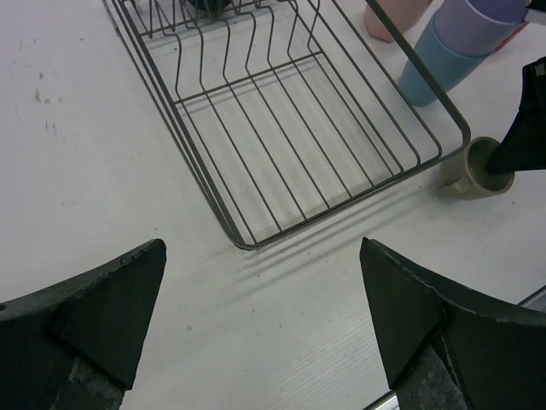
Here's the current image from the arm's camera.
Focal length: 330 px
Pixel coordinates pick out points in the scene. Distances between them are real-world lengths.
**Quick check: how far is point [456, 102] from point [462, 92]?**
2.2 centimeters

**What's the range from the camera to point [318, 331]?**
34.4 centimeters

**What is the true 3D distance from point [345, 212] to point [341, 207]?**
9.2 centimeters

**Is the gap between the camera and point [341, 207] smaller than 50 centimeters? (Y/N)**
Y

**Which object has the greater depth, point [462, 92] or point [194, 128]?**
Point [462, 92]

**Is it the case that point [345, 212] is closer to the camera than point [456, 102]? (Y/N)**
Y

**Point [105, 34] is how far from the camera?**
42.7 centimeters

